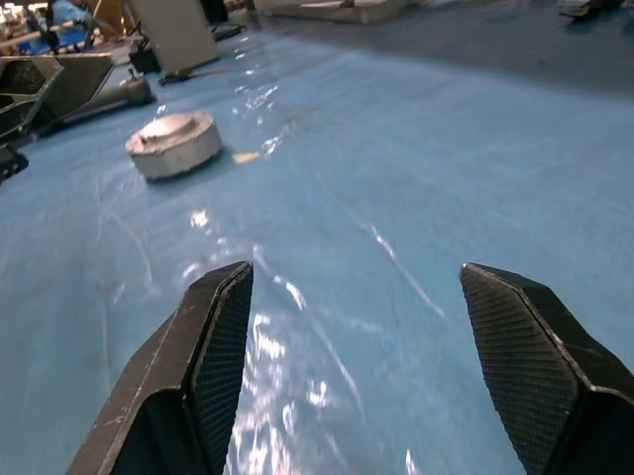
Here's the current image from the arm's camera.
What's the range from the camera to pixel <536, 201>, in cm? That's 23.6 centimetres.
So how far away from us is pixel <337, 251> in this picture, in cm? Approximately 24.9 centimetres.
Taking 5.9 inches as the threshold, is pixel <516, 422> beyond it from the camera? No.
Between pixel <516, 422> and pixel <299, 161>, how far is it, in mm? Somewhere around 312 millimetres.
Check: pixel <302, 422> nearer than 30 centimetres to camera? Yes.
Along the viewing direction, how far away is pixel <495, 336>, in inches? Somewhere near 3.3 inches.
